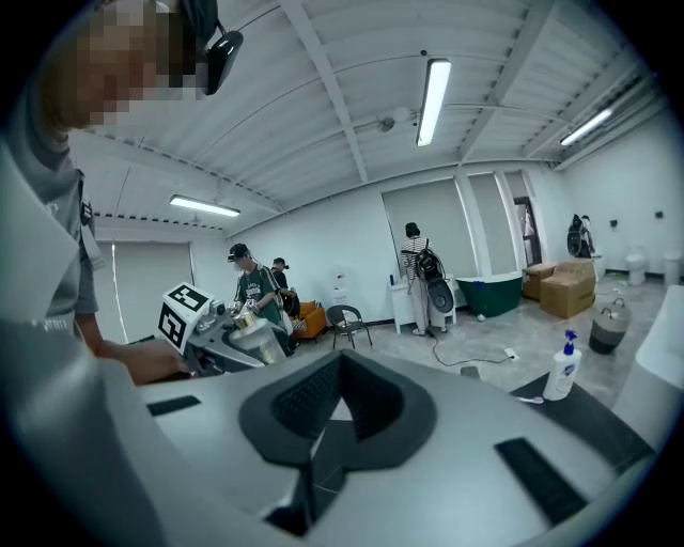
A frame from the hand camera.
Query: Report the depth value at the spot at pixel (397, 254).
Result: The camera is separated from the spot at pixel (397, 254) by 283.7 centimetres.
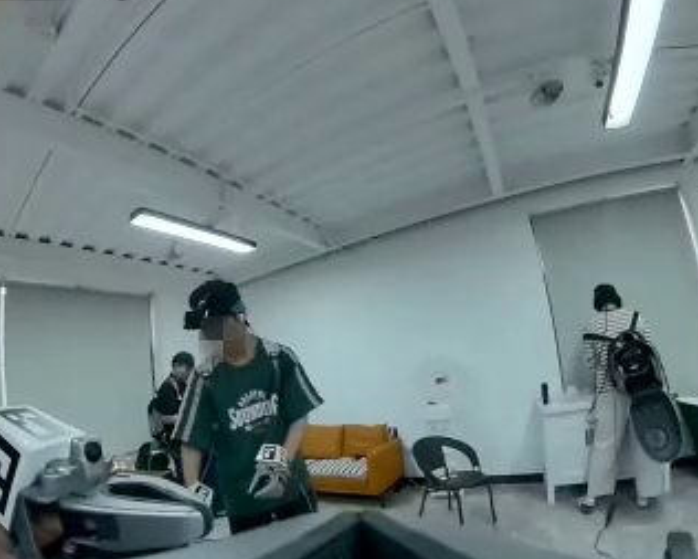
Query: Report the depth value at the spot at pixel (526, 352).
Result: The camera is separated from the spot at pixel (526, 352) by 265.9 centimetres.
